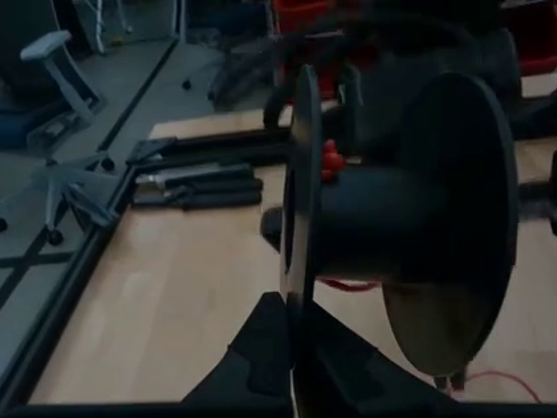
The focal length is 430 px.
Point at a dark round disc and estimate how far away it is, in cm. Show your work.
Pixel: (444, 296)
Opposite edges: (438, 376), (469, 78)
Apparent span = √((469 - 438)² + (376 - 78)²) = 300 px
Real span ≈ 7.3 cm
Depth = focal length · real span / apparent span = 430 · 7.3 / 300 = 10.5 cm
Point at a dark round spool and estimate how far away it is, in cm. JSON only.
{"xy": [406, 226], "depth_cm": 10.8}
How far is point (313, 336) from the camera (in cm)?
8.3
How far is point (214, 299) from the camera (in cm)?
38.6
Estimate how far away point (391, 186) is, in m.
0.111
